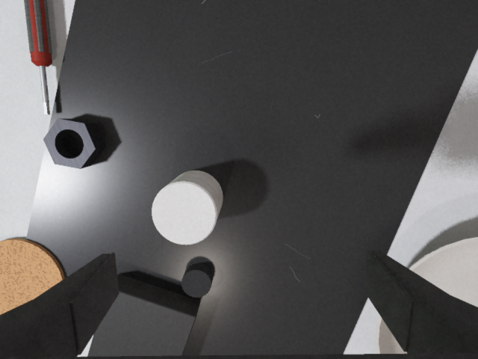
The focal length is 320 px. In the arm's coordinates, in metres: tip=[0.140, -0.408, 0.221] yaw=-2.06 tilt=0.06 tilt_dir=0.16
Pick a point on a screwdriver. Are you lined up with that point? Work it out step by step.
Screwdriver: at (39, 42)
Spot straight below the gripper: (247, 184)
Offset right in the image ≈ -0.165 m
Offset up in the image ≈ 0.119 m
Image right, in the arm's axes = (cos(yaw), sin(yaw)) = (cos(-2.06), sin(-2.06)) = (-0.470, -0.883)
Image up, in the arm's axes = (-sin(yaw), cos(yaw)) = (0.883, -0.470)
Move = offset right × image right + offset up × image up = -0.165 × (-0.470, -0.883) + 0.119 × (0.883, -0.470) = (0.183, 0.090) m
Target = tip + move = (0.140, -0.408) + (0.183, 0.090) = (0.323, -0.318) m
Length of the move = √(0.183² + 0.090²) = 0.204 m
Lined up (within 0.02 m)? 0.204 ≥ 0.02, so no
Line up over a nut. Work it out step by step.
Nut: at (63, 147)
Spot straight below the gripper: (247, 184)
Offset right in the image ≈ -0.159 m
Offset up in the image ≈ 0.034 m
Image right, in the arm's axes = (cos(yaw), sin(yaw)) = (cos(-2.06), sin(-2.06)) = (-0.470, -0.883)
Image up, in the arm's axes = (-sin(yaw), cos(yaw)) = (0.883, -0.470)
Move = offset right × image right + offset up × image up = -0.159 × (-0.470, -0.883) + 0.034 × (0.883, -0.470) = (0.105, 0.124) m
Target = tip + move = (0.140, -0.408) + (0.105, 0.124) = (0.245, -0.284) m
Length of the move = √(0.105² + 0.124²) = 0.162 m
Lined up already (within 0.02 m)? 0.162 ≥ 0.02, so no
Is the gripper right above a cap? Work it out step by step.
Cap: at (197, 280)
Spot straight below the gripper: (247, 184)
Offset right in the image ≈ -0.046 m
Offset up in the image ≈ -0.087 m
Image right, in the arm's axes = (cos(yaw), sin(yaw)) = (cos(-2.06), sin(-2.06)) = (-0.470, -0.883)
Image up, in the arm's axes = (-sin(yaw), cos(yaw)) = (0.883, -0.470)
Move = offset right × image right + offset up × image up = -0.046 × (-0.470, -0.883) + (-0.087) × (0.883, -0.470) = (-0.055, 0.082) m
Target = tip + move = (0.140, -0.408) + (-0.055, 0.082) = (0.085, -0.326) m
Length of the move = √((-0.055)² + 0.082²) = 0.099 m
Lined up (within 0.02 m)? 0.099 ≥ 0.02, so no
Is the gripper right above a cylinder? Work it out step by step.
Cylinder: at (187, 207)
Spot straight below the gripper: (247, 184)
Offset right in the image ≈ -0.044 m
Offset up in the image ≈ -0.006 m
Image right, in the arm's axes = (cos(yaw), sin(yaw)) = (cos(-2.06), sin(-2.06)) = (-0.470, -0.883)
Image up, in the arm's axes = (-sin(yaw), cos(yaw)) = (0.883, -0.470)
Move = offset right × image right + offset up × image up = -0.044 × (-0.470, -0.883) + (-0.006) × (0.883, -0.470) = (0.015, 0.042) m
Target = tip + move = (0.140, -0.408) + (0.015, 0.042) = (0.155, -0.366) m
Length of the move = √(0.015² + 0.042²) = 0.045 m
Lined up (within 0.02 m)? 0.045 ≥ 0.02, so no
